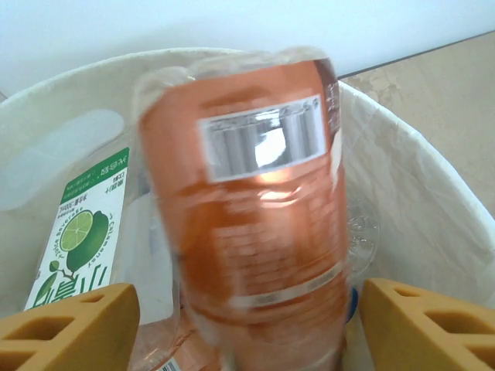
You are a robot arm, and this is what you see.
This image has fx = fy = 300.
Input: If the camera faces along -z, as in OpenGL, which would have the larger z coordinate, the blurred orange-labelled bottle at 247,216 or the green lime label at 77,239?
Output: the blurred orange-labelled bottle
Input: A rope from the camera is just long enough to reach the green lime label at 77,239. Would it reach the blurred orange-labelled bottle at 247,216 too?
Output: yes
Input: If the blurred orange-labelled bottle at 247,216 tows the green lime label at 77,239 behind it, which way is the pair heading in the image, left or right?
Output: right
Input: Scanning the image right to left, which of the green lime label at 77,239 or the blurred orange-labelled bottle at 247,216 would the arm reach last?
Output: the green lime label
